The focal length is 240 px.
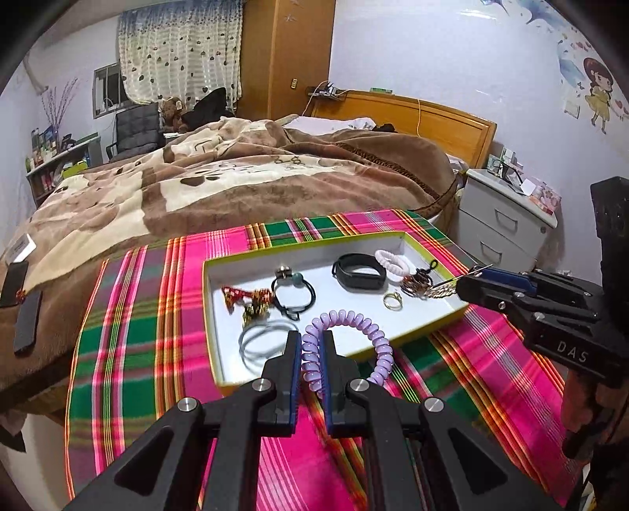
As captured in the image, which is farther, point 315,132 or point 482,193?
point 315,132

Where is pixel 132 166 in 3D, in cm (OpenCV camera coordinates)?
(-83.9, -50.8, 81.5)

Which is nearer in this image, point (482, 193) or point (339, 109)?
point (482, 193)

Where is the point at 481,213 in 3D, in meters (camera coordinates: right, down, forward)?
(0.637, -0.231, 0.723)

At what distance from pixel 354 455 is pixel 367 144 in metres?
1.024

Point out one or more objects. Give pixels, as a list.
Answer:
- gold ring [392, 301]
- spiral hair tie [346, 342]

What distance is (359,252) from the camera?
1.060ft

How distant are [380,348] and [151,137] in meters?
2.401

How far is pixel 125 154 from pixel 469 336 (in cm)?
236.4

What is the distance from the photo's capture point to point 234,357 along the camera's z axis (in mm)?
201

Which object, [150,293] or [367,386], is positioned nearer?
[367,386]

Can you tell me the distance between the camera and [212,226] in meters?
0.484

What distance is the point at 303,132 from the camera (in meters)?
1.321

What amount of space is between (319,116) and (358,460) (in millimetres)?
2161

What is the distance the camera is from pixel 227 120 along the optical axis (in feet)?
3.692

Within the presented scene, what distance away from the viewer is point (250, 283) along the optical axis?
273mm

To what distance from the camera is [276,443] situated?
0.486ft

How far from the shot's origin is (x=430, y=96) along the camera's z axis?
1.023 m
